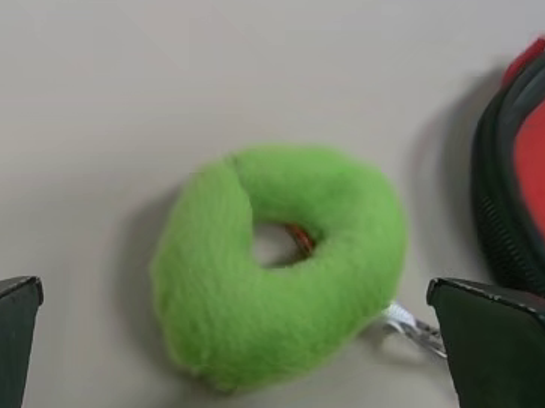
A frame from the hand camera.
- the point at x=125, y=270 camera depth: 14 cm
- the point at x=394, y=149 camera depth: 18 cm
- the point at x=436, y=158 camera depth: 18 cm
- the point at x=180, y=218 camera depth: 13 cm
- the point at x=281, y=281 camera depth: 12 cm
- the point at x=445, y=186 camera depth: 18 cm
